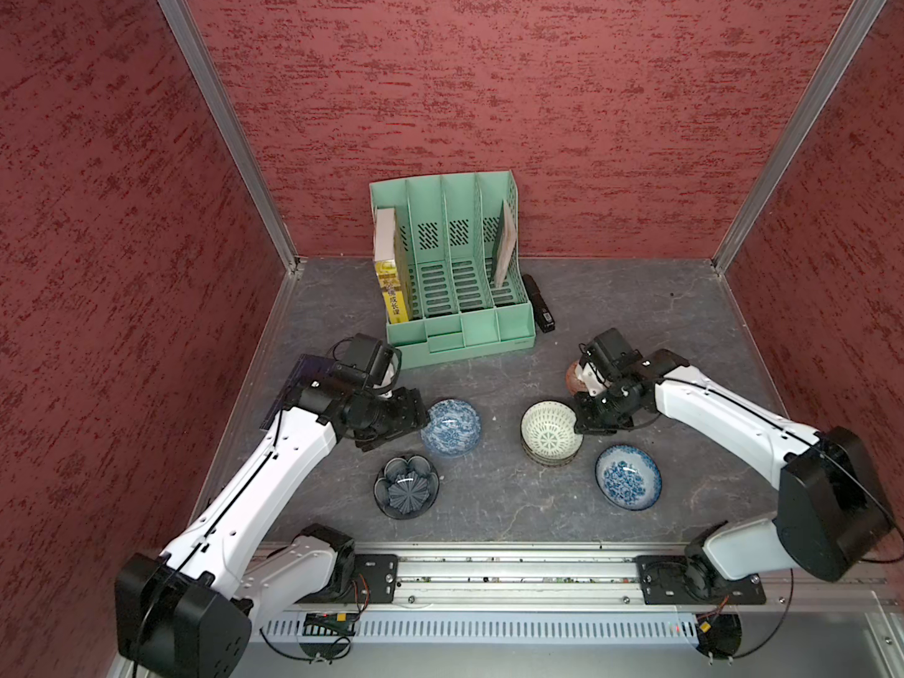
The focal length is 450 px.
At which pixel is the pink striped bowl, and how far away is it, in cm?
(565, 461), 82.0 cm
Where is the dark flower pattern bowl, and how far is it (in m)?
(405, 489), 0.838 m
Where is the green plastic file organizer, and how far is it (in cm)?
(458, 253), 122.4 cm
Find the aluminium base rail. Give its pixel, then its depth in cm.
(434, 579), 77.3 cm
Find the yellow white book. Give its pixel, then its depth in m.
(384, 220), 0.933 m
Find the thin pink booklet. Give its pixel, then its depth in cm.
(509, 230), 104.0 cm
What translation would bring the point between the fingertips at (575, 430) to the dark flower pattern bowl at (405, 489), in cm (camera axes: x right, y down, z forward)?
-31.9, 10.7, -1.1
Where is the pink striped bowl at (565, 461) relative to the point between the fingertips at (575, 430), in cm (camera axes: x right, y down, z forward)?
-2.5, 4.8, -3.0
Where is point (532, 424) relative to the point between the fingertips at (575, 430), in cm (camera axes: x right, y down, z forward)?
-7.9, -0.6, 2.3
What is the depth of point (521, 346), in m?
1.037
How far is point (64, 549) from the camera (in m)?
0.603
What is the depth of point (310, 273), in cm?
120.7
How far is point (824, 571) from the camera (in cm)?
44.4
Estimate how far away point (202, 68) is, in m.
0.853
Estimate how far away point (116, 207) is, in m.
0.684
